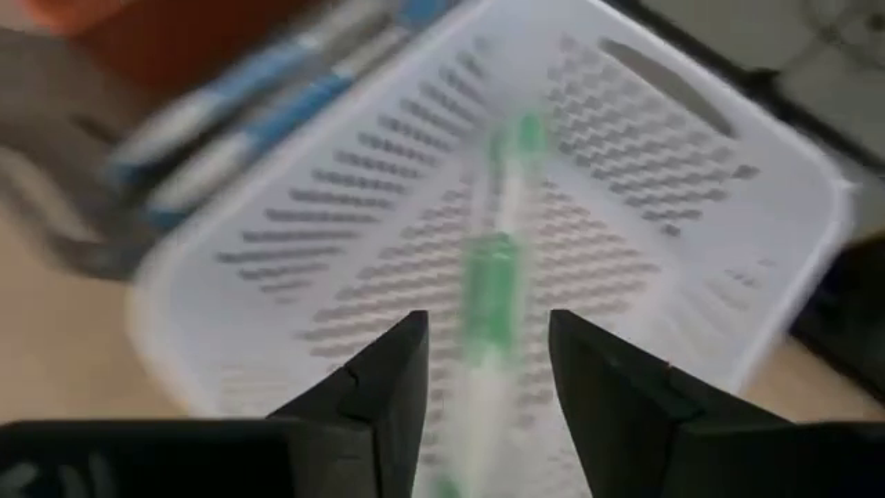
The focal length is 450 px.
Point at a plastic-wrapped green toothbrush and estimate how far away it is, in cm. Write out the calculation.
Location: (492, 306)
Endpoints: (464, 303), (523, 310)
Apparent span = sqrt((523 - 464)^2 + (310 - 303)^2) = 59 px
True span: about 2.9 cm
Distance from the camera = focal length * true span / apparent span = 450 * 2.9 / 59 = 22.1 cm
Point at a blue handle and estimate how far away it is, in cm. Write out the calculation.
Location: (271, 129)
Endpoints: (255, 139), (348, 77)
Apparent span = sqrt((348 - 255)^2 + (139 - 77)^2) = 112 px
True span: about 5.1 cm
Distance from the camera = focal length * true span / apparent span = 450 * 5.1 / 112 = 20.5 cm
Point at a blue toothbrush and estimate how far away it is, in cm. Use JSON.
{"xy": [185, 118], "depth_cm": 21.7}
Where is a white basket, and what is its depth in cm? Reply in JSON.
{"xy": [696, 215], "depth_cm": 19.0}
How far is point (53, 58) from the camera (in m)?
0.26
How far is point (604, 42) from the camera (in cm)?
17.3
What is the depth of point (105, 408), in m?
0.20
